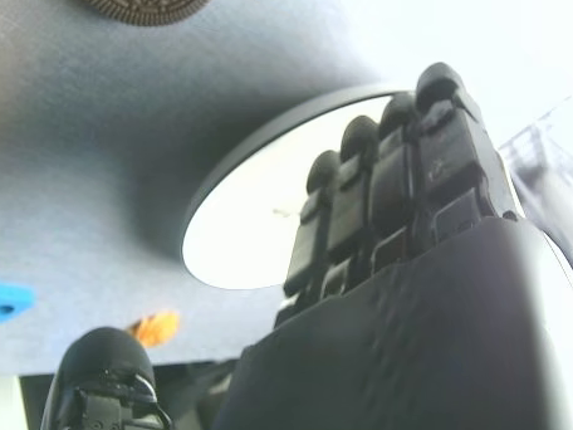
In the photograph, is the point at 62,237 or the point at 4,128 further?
the point at 62,237

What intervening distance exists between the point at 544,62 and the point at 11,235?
1.201 feet

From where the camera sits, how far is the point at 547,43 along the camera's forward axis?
0.287 meters

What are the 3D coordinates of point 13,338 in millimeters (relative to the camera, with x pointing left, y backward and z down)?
(175, -280, 80)

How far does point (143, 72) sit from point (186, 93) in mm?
21

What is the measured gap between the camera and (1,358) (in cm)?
29.5

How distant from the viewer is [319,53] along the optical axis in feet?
0.645

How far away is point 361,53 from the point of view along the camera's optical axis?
20.9 centimetres

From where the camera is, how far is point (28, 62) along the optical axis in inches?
5.63

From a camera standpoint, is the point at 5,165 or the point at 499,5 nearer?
the point at 5,165

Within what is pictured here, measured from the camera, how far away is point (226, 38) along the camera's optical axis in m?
0.169

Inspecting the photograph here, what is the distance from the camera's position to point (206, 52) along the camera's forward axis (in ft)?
0.557

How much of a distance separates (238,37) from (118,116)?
0.190 feet

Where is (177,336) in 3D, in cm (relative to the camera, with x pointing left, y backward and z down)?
(10.7, -42.0, 12.1)

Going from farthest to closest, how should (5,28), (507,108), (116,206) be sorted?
(507,108) → (116,206) → (5,28)

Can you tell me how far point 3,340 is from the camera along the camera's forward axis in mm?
277

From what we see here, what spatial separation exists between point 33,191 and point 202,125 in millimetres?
77

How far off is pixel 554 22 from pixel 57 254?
0.344 metres

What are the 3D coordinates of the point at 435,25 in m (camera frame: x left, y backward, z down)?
(-0.080, -0.217, -0.101)

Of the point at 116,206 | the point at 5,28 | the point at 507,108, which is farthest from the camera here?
the point at 507,108

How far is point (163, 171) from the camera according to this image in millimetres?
215

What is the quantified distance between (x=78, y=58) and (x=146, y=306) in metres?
0.224

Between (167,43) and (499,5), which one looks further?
(499,5)
